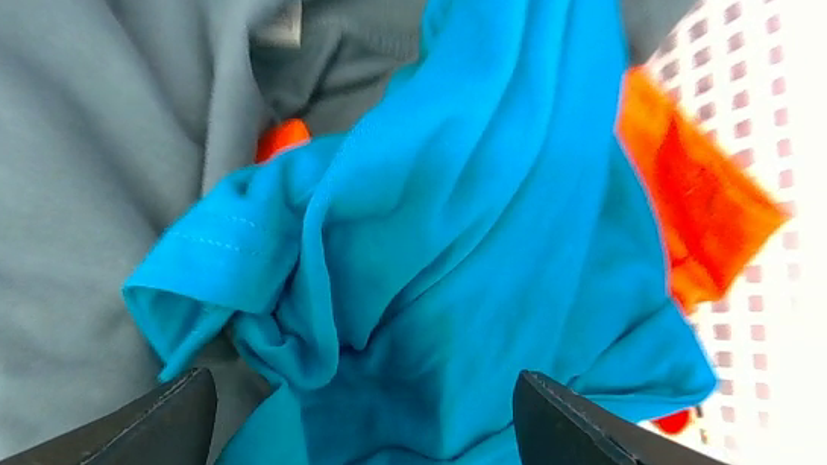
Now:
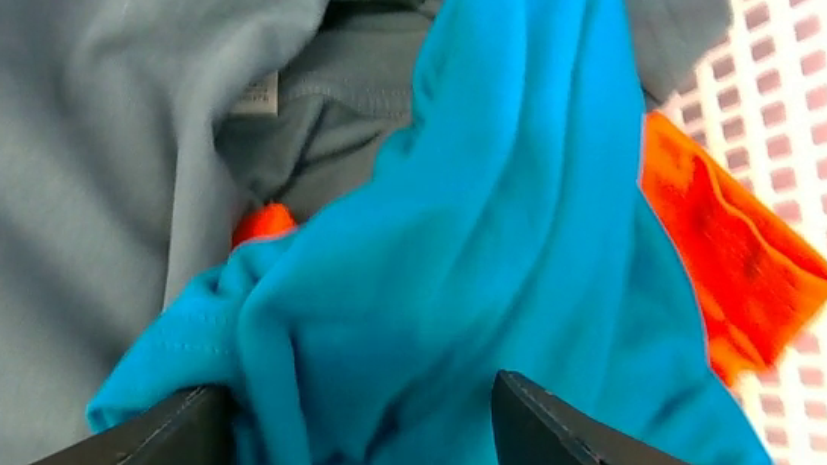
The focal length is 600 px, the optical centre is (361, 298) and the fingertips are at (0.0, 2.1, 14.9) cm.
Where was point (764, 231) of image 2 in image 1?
[723, 174]
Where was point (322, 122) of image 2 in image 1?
[338, 55]
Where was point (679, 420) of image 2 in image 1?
[640, 338]
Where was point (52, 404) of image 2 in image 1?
[105, 254]
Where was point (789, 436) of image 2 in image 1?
[735, 357]
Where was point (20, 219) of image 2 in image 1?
[84, 96]
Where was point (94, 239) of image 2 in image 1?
[144, 123]
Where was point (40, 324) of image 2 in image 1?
[97, 186]
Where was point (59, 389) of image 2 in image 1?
[112, 242]
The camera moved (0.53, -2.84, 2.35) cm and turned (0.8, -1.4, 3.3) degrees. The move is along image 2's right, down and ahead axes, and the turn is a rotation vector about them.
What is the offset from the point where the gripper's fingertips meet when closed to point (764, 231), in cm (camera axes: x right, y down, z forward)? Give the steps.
Match in image 1: (723, 174)
Lens distortion: small
With the camera's turn undone = (723, 174) rotated by (-0.8, 1.4, -3.3) degrees = (734, 160)
Shift in y = 160 - 231 = -71 px
Pixels from centre = 160 - 298 = -138 px
Depth = (focal length * move down - pixels from centre * move ahead) / shift = (600 * (-2.84) - (-138) * 2.35) / (-71) = (-1704 - (-324.3)) / (-71) = -1379.7 / (-71) = 19.4 cm
Right of the camera ≈ 13.2 cm
Down from the camera ≈ -2.2 cm
Offset = (right, down, depth) - fingertips = (13.2, -2.2, 19.4) - (0.0, 2.1, 14.9) = (13.2, -4.3, 4.5) cm
Between the fingers? no
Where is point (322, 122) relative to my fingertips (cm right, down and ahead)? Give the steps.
Match in image 1: (338, 55)
Lens distortion: small
With the camera's turn undone = (338, 55) rotated by (-0.8, 1.4, -3.3) degrees = (339, 66)
Shift in y = 66 - 122 = -56 px
Pixels from centre = 66 - 298 = -232 px
Depth = (focal length * move down - pixels from centre * move ahead) / shift = (600 * (-2.84) - (-232) * 2.35) / (-56) = (-1704 - (-545.2)) / (-56) = -1158.8 / (-56) = 20.7 cm
Right of the camera = (x - centre x) * depth / focal length = (322 - 361) * 20.7 / 600 = -1.3 cm
Down from the camera = (y - centre y) * depth / focal length = (122 - 298) * 20.7 / 600 = -6.1 cm
Offset = (right, down, depth) - fingertips = (-1.3, -6.1, 20.7) - (0.0, 2.1, 14.9) = (-1.3, -8.2, 5.8) cm
Between the fingers? no
